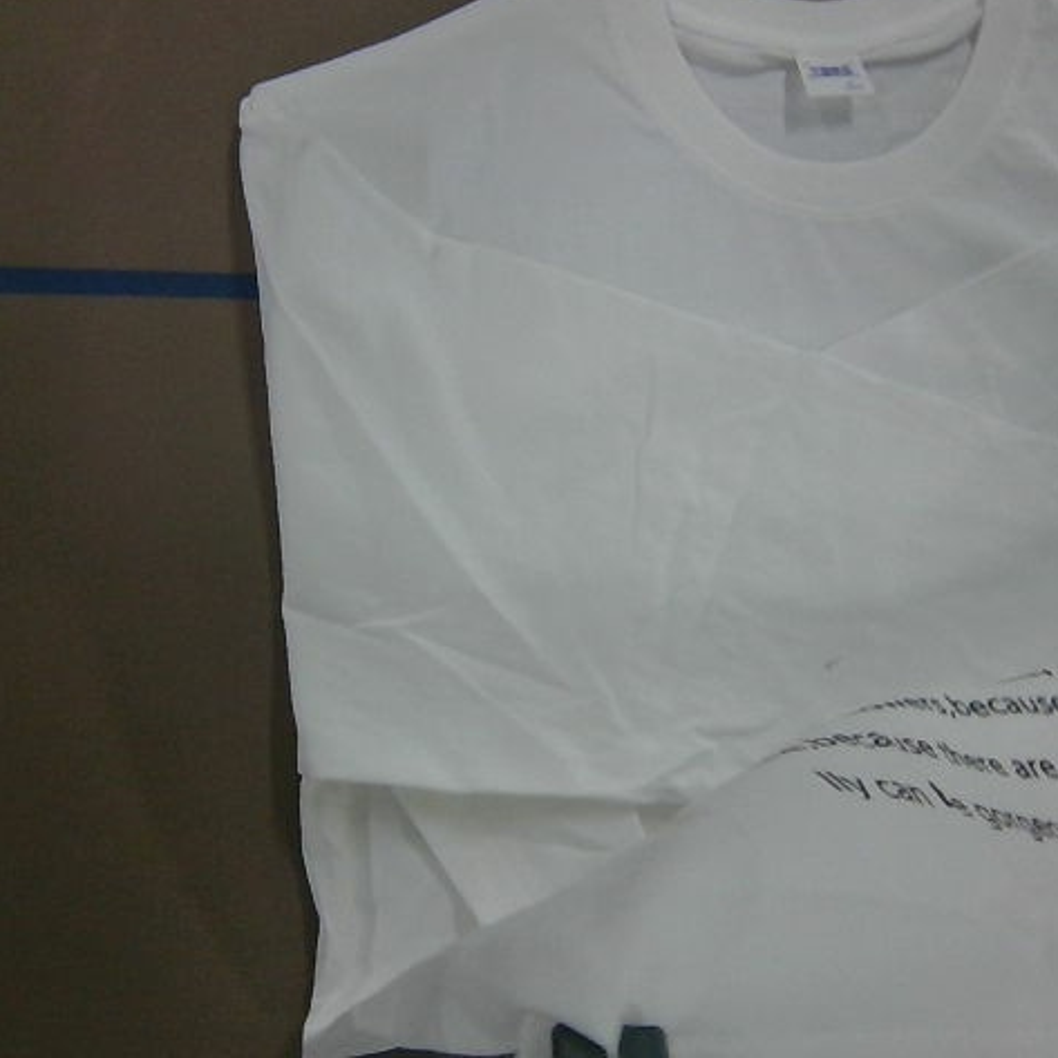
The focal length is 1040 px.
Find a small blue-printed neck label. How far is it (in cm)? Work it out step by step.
Pixel: (839, 74)
Edges: (801, 76), (866, 76)
Span in the image = 866 - 801 = 65 px
Actual span ≈ 2.9 cm
Distance from the camera = focal length × actual span / span in the image = 1040 × 2.9 / 65 = 46.4 cm
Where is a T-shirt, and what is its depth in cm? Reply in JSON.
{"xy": [761, 363], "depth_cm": 42.7}
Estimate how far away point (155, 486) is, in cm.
38.8
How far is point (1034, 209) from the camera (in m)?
0.457
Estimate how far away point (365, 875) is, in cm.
37.9
